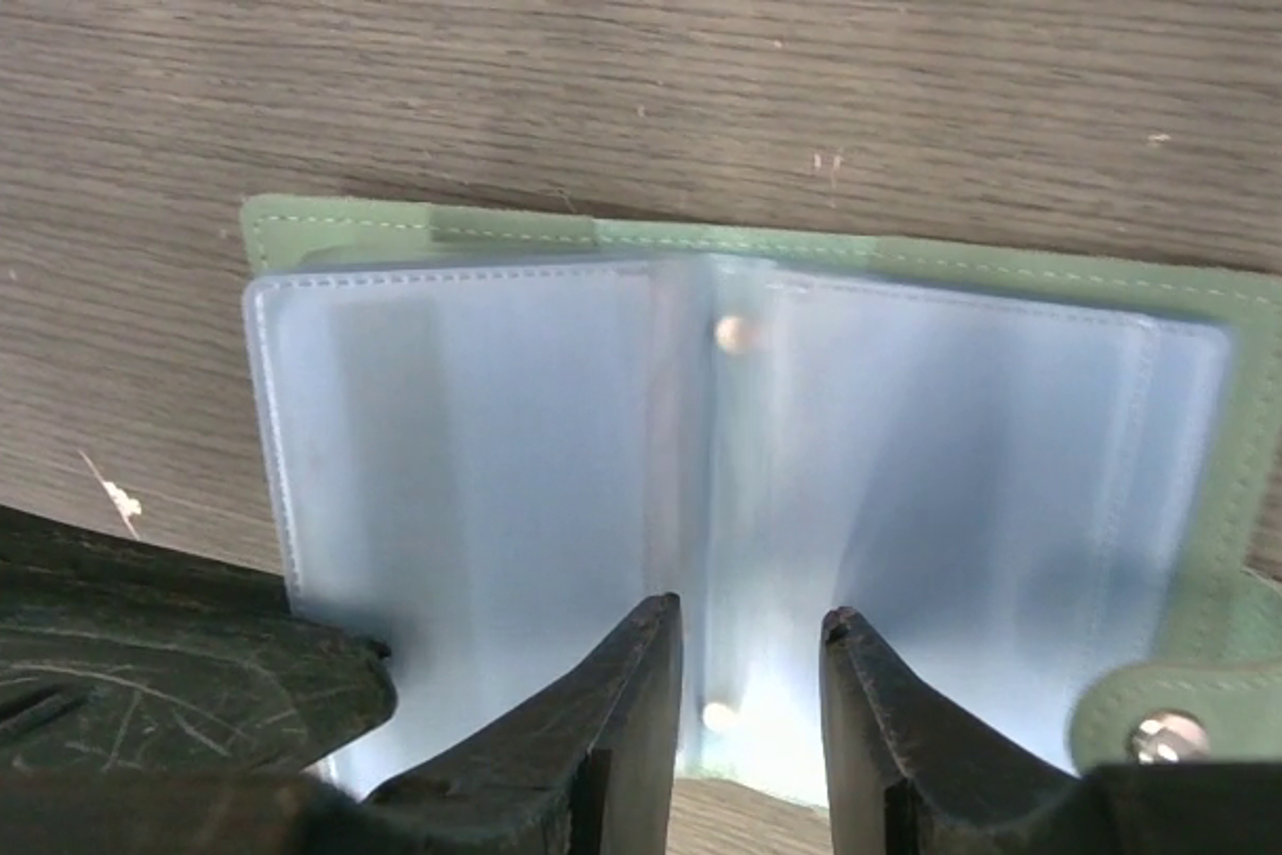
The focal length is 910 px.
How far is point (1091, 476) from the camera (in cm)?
13.0
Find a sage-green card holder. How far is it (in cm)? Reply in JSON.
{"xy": [779, 426], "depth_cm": 14.2}
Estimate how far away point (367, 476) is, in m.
0.126
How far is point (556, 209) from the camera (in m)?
0.149
